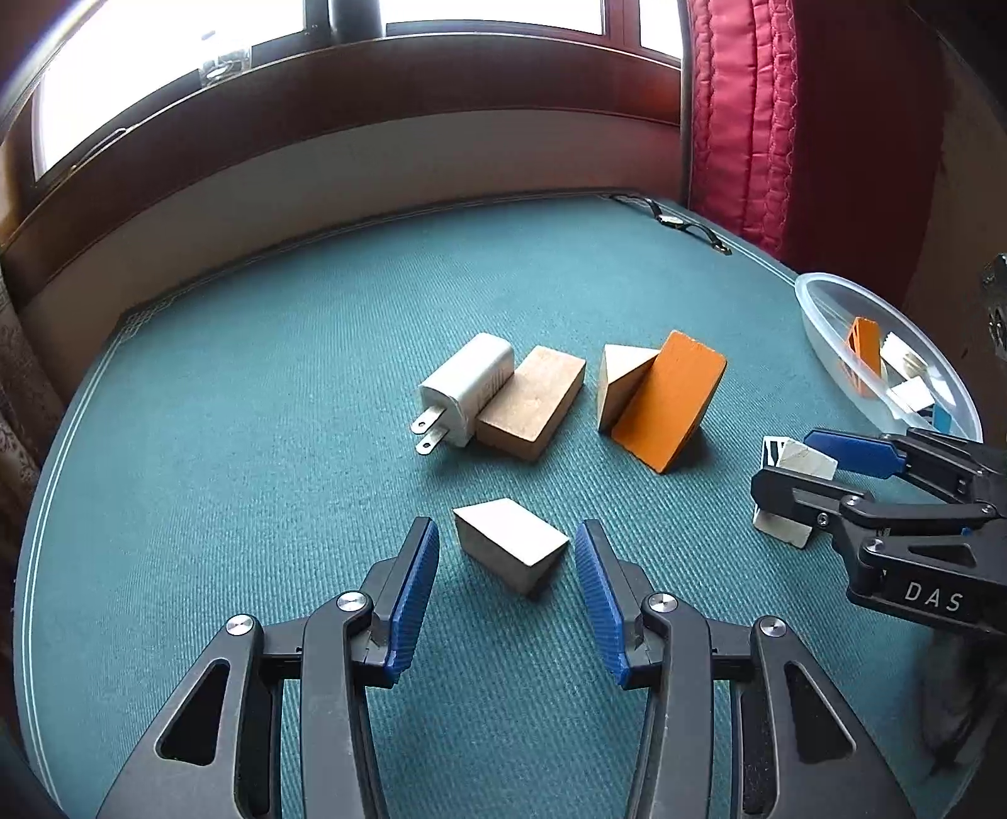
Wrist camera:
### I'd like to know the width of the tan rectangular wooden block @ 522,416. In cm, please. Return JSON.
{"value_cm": 3.0}

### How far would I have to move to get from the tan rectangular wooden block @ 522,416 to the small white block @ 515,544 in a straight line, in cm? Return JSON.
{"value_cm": 6.4}

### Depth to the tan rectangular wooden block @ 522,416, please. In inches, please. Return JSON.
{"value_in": 6.3}

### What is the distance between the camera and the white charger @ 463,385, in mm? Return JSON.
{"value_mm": 150}

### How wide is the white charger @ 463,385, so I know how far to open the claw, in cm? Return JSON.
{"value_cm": 2.5}

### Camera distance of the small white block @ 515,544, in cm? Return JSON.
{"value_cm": 11.0}

